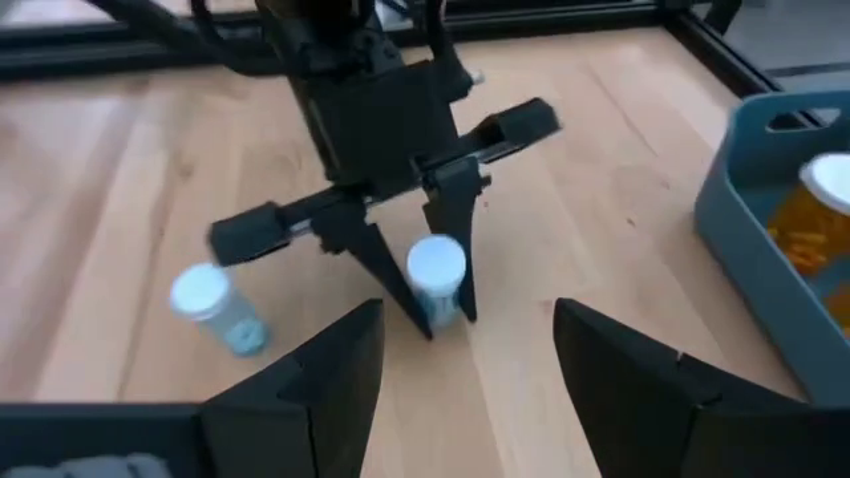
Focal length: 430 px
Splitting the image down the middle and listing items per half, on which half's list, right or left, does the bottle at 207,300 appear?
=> left
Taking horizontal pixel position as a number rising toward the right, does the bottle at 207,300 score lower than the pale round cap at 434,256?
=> yes
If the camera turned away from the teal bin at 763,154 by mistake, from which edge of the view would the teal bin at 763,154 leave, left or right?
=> right
